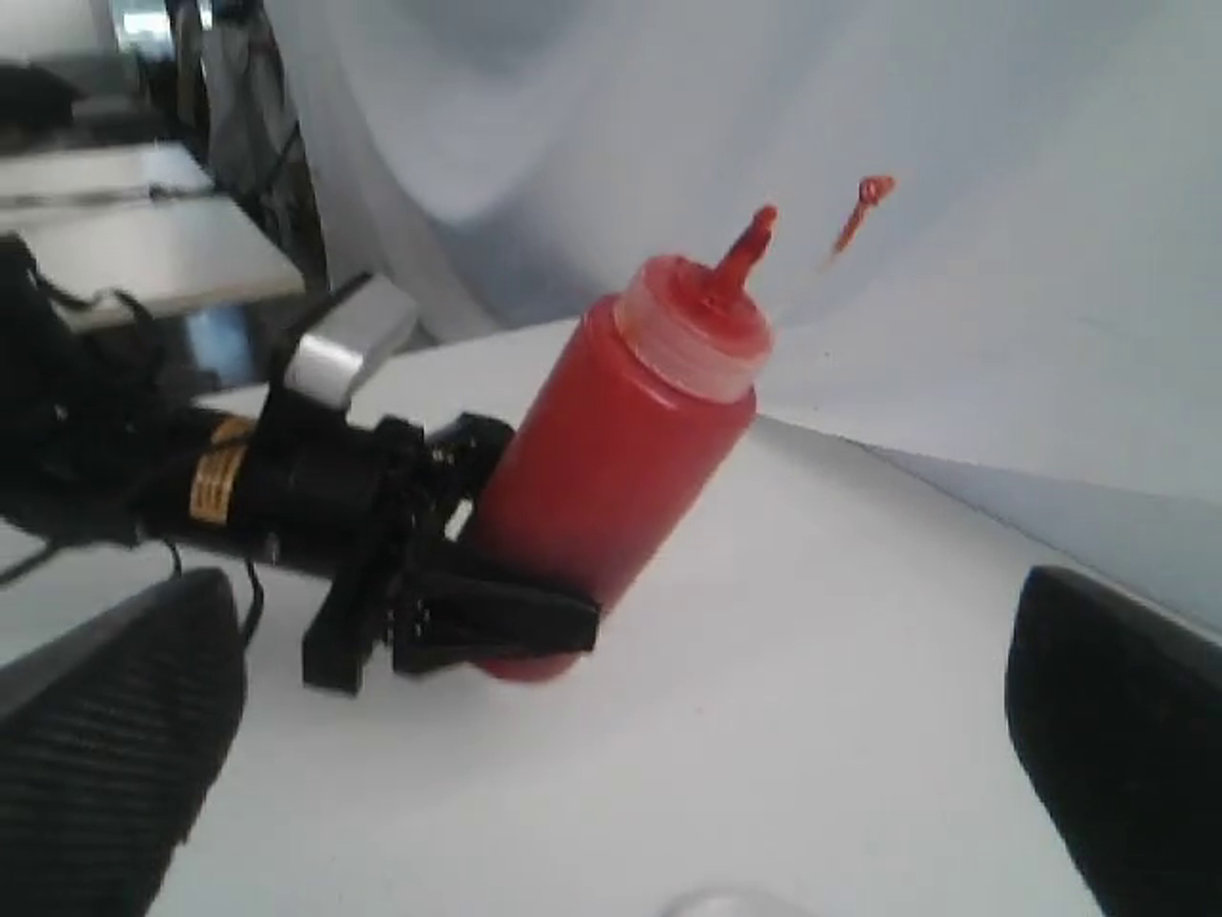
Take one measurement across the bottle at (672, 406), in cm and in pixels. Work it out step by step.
Physical size: about 6.4 cm
Edge pixels: (567, 344), (733, 443)
Size in pixels = sqrt((733 - 567)^2 + (443 - 344)^2) = 193 px
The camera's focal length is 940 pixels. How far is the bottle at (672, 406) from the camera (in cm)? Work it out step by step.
Distance from the camera = focal length * physical size / size in pixels = 940 * 6.4 / 193 = 31.2 cm
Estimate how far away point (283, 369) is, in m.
0.325
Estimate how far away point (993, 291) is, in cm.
60.6
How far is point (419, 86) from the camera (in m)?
1.113
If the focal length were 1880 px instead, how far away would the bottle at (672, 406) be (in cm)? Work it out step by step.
Distance from the camera = focal length * physical size / size in pixels = 1880 * 6.4 / 193 = 62.3 cm
